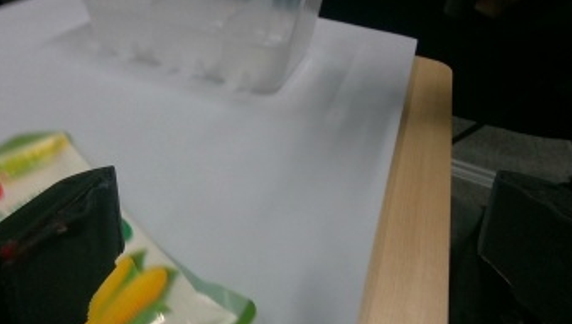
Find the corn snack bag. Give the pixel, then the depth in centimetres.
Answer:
(137, 304), 15.6cm
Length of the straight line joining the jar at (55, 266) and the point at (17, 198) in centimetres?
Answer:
can't see any jar
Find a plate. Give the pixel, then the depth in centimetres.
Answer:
no plate in this image
